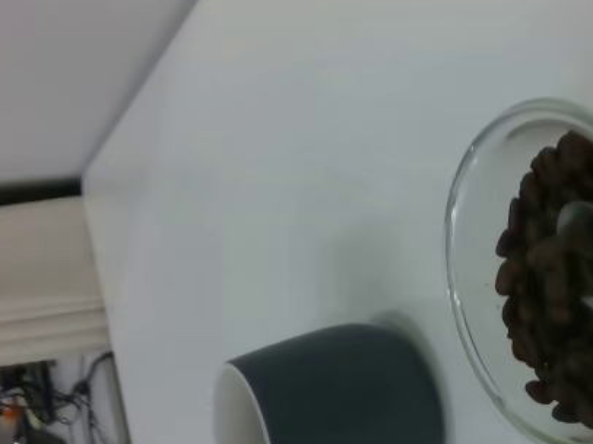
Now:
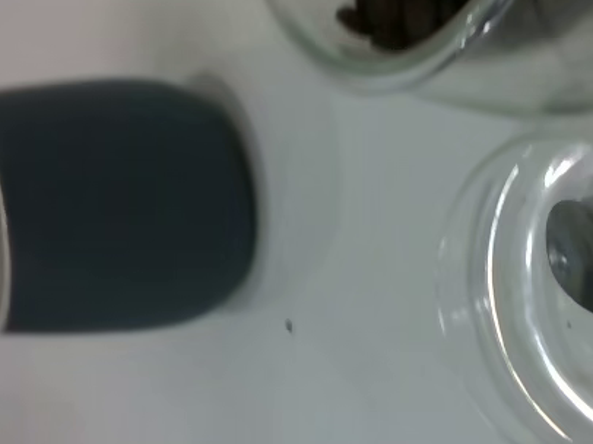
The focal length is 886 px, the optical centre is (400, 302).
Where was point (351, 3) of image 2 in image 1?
[536, 379]
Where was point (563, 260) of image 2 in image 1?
out of view
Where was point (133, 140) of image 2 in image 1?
[353, 385]
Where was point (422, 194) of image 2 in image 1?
hidden
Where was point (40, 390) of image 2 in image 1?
out of view
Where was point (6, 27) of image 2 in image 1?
[215, 241]
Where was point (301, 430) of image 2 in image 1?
out of view
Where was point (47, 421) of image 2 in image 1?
out of view
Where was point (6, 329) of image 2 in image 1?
out of view
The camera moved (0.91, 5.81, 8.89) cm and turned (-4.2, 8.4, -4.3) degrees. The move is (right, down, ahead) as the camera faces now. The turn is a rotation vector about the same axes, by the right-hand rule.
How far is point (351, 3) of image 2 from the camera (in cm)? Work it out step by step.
Match in image 1: (536, 379)
Lens distortion: small
With the camera's turn undone = (536, 379) rotated by (4.2, -8.4, 4.3) degrees = (401, 318)
Parallax in y = 318 - 3 = 315 px
Pixels from centre = 318 - 302 = 16 px
Depth = (focal length · move down - pixels from centre · move ahead) / parallax = (886 · 5.81 - 16 · 8.89) / 315 = (5147.66 - 142.24) / 315 = 5005.42 / 315 = 15.9 cm
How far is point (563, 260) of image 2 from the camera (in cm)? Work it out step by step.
Match in image 1: out of view, so can't triangulate
Depth by eye ≈ 20.9 cm
